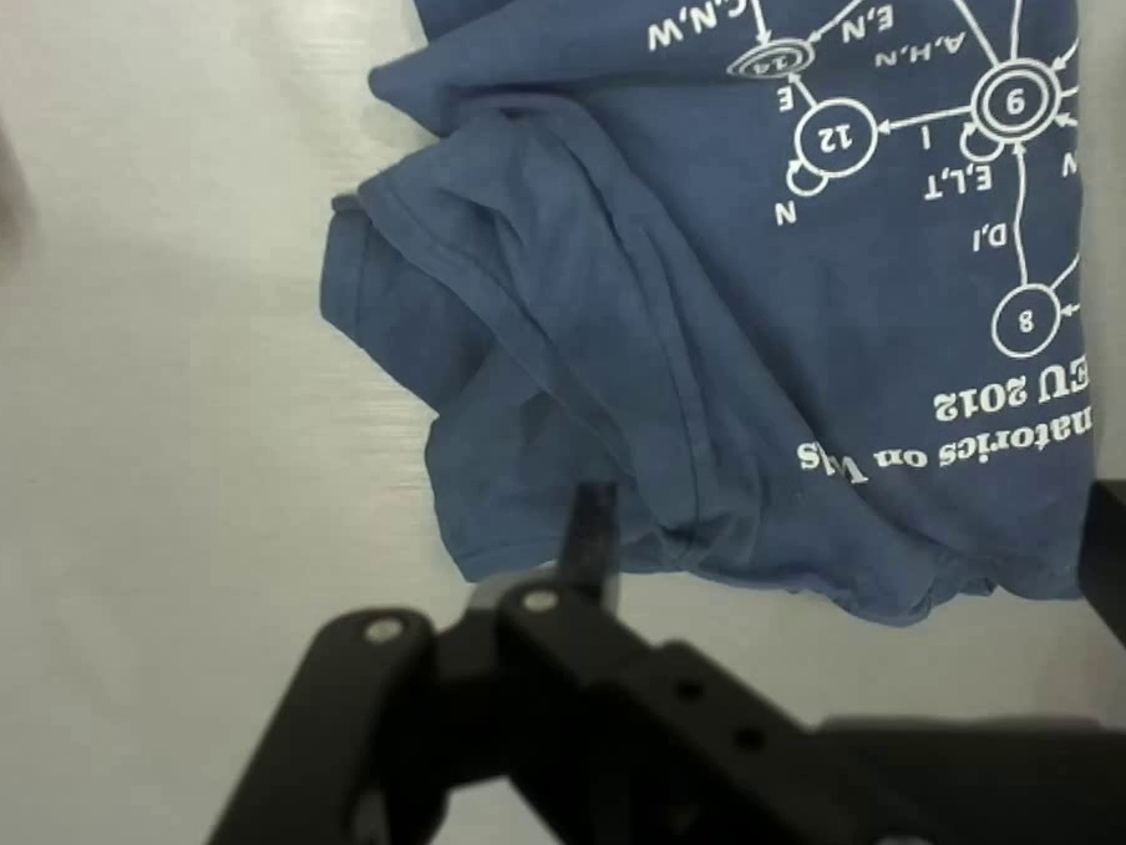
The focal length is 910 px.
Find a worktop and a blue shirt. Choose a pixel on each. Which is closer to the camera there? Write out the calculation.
Worktop: pixel (182, 510), depth ~ 41.4 cm
Blue shirt: pixel (767, 309), depth ~ 33.6 cm
Compare the depths: 33.6 < 41.4
Closer to the camera: blue shirt
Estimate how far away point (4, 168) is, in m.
0.345
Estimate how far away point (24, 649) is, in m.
0.450
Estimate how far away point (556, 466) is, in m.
0.384
